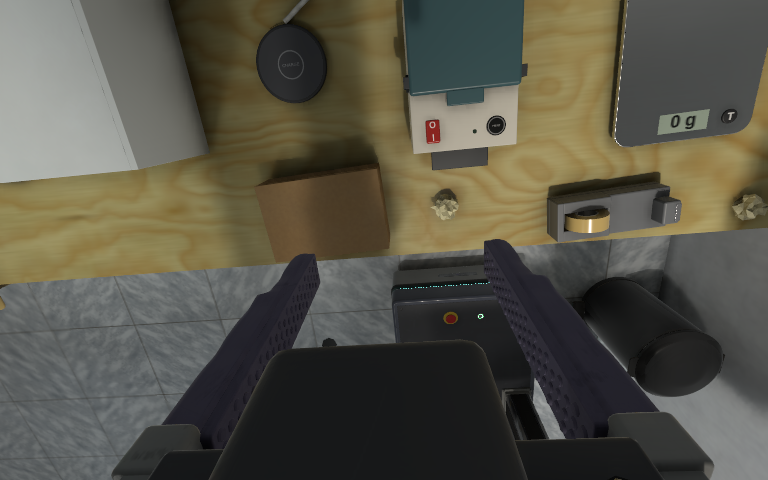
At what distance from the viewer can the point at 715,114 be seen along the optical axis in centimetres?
44.1

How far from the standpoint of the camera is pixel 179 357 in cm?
158.0

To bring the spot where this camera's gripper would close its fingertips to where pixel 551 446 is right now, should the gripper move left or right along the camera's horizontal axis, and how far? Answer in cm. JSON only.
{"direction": "right", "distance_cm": 1.9}

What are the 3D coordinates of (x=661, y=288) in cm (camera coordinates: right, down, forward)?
(108.6, 19.0, 134.1)

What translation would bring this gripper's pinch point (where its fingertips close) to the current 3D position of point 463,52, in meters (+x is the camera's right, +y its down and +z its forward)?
(0.075, -0.206, 0.189)

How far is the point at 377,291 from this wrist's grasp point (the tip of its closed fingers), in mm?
1259

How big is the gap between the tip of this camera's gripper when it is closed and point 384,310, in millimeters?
1305

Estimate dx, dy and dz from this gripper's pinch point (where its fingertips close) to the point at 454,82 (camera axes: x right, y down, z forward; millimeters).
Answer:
(68, -180, 199)

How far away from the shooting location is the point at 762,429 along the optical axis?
983 mm

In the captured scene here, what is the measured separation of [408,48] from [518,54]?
0.11 metres

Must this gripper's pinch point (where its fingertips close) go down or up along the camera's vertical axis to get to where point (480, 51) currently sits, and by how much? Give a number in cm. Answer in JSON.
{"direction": "up", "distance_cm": 20.7}

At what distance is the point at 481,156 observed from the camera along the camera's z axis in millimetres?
441

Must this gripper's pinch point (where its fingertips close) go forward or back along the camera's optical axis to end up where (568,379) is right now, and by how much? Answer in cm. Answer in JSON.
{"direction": "back", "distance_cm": 8.7}

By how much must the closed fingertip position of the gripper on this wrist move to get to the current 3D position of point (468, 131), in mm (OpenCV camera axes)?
(90, -136, 228)

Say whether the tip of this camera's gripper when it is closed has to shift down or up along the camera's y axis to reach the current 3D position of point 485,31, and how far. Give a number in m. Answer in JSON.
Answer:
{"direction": "up", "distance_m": 0.224}

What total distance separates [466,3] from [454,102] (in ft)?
0.30

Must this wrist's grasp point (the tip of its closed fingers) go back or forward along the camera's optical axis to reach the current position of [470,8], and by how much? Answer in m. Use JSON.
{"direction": "forward", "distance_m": 0.175}

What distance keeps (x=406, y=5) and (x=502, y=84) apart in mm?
127

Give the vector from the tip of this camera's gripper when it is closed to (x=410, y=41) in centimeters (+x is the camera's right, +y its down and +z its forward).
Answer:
(2.0, -21.7, 18.8)

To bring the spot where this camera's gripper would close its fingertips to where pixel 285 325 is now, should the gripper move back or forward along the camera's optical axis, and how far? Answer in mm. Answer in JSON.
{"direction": "back", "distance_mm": 46}
